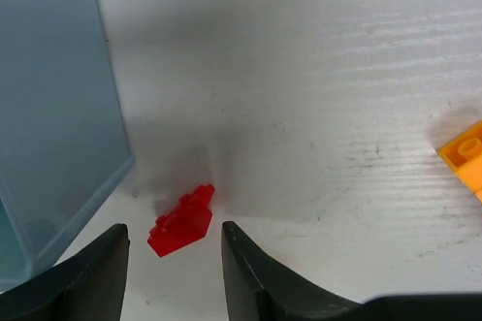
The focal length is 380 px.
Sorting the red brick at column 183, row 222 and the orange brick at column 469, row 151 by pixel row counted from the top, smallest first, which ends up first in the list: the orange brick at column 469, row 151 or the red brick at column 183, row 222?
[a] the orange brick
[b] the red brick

a

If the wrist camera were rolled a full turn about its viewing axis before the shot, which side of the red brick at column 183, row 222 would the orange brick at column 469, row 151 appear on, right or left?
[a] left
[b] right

b

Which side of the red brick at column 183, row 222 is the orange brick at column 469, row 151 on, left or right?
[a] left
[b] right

b

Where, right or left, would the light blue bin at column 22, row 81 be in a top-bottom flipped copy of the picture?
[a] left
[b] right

a

